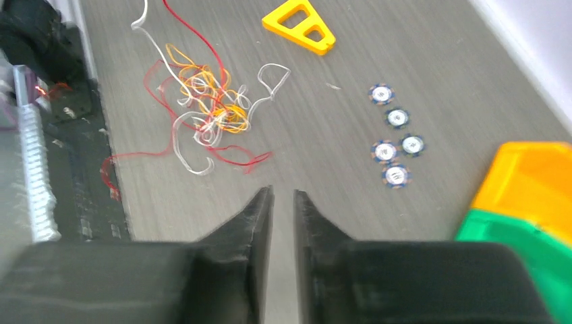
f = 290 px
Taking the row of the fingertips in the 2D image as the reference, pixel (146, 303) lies below it.
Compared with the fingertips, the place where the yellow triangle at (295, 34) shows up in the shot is higher.
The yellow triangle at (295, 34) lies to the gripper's right.
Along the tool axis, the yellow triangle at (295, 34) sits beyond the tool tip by 42.0 cm.
